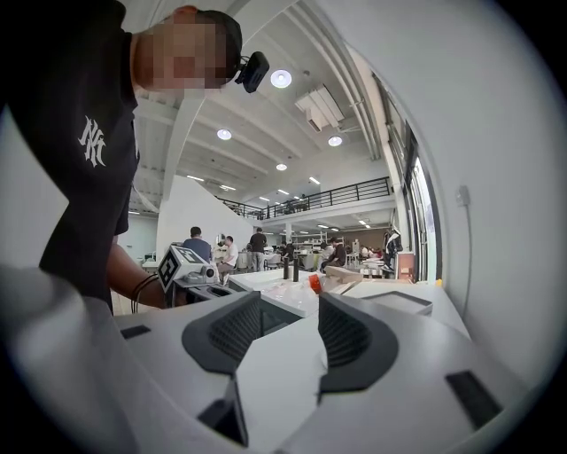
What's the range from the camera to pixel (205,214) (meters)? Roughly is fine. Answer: Approx. 4.9 metres.
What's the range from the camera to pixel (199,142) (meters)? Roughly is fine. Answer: Approx. 4.7 metres.
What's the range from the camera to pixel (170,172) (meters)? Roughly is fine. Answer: Approx. 2.0 metres.
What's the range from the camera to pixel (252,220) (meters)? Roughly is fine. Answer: Approx. 8.0 metres.
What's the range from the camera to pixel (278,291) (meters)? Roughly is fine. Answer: Approx. 0.8 metres.
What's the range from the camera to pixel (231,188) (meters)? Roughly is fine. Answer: Approx. 7.8 metres.
